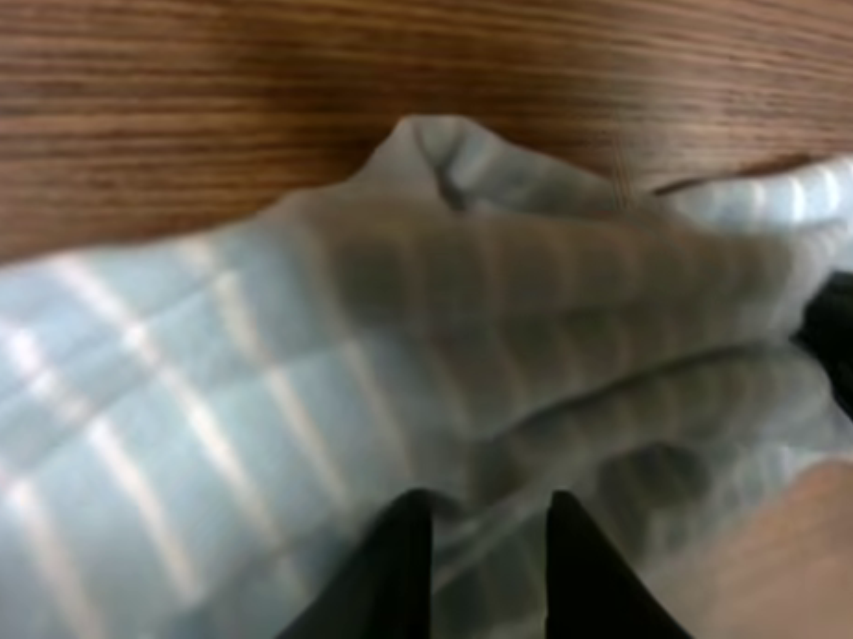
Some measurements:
<question>Along the approach vector, what's the offset from the TCP to the striped cloth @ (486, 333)?</question>
<answer>21 mm from the fingertips.</answer>
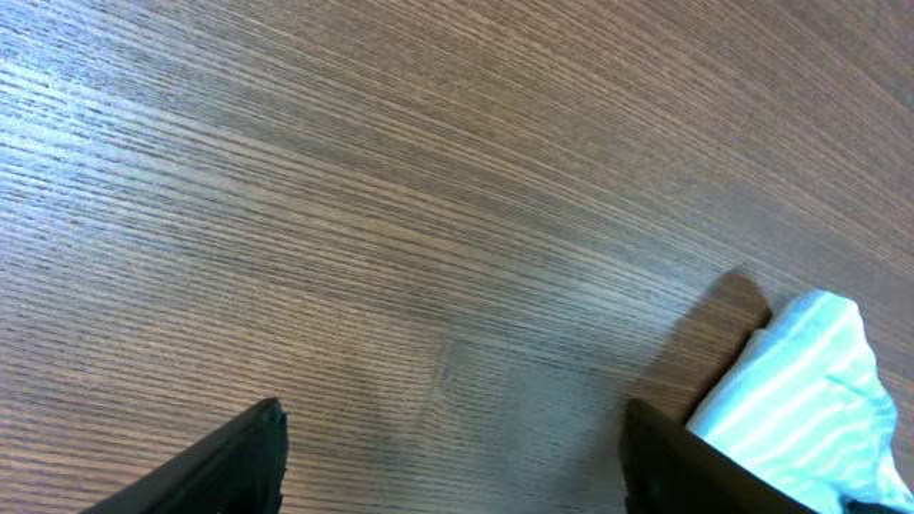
<question>Along the approach vector, what's the offset from the TCP to the striped cloth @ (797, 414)?</question>
<answer>74 mm from the fingertips.</answer>
